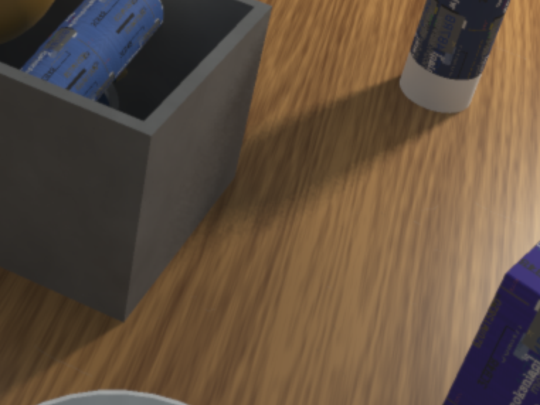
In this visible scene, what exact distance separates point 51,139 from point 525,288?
1.023ft

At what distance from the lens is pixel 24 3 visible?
70.9cm

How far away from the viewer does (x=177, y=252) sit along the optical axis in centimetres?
80.2

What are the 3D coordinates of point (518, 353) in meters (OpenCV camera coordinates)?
(0.141, 0.086, 0.580)

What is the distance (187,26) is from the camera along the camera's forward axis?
0.806 meters

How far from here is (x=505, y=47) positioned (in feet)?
3.797

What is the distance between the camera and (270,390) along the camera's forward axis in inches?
28.16

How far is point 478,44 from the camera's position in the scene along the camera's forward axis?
981 mm

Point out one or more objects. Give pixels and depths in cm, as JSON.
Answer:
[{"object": "can", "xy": [99, 36], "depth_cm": 70.9}, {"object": "box", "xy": [532, 374], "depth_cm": 57.9}]

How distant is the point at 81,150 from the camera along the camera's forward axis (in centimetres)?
65.8

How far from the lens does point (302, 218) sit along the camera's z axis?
33.95 inches

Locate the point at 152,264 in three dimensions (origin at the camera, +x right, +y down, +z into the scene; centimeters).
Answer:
(-8.6, 4.5, 74.7)
